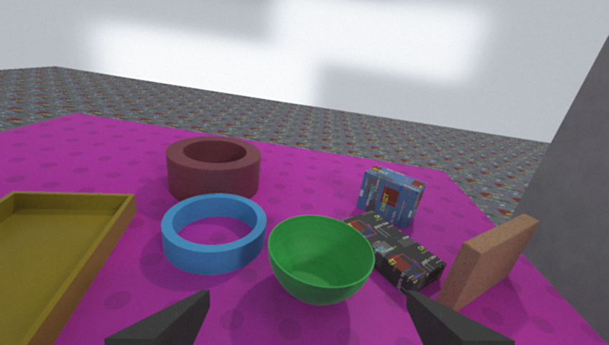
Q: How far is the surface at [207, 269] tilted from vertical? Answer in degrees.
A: 0 degrees.
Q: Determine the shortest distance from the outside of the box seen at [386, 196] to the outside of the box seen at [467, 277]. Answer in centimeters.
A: 8.3 cm.
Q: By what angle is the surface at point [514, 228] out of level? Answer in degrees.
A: 1 degree.
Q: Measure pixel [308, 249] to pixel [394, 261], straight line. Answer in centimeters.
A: 7.8 cm.
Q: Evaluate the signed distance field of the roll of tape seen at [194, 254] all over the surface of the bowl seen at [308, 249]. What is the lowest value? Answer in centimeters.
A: 2.1 cm.
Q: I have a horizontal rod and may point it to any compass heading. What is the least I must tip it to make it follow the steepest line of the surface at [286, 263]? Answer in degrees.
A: 50 degrees.
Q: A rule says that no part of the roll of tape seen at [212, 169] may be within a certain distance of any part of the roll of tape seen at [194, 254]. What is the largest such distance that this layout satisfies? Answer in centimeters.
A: 0.8 cm.
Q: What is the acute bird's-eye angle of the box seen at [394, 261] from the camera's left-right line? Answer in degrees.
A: 56 degrees.
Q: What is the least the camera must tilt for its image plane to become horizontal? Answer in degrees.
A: 65 degrees.
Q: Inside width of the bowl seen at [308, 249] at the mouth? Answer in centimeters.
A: 8.0 cm.
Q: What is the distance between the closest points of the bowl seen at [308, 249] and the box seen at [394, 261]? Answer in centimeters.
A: 2.9 cm.
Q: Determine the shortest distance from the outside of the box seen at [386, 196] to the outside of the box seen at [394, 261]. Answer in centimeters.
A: 2.3 cm.
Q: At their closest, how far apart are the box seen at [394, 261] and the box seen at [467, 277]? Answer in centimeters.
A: 1.5 cm.
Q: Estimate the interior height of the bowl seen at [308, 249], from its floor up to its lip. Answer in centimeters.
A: 3.9 cm.
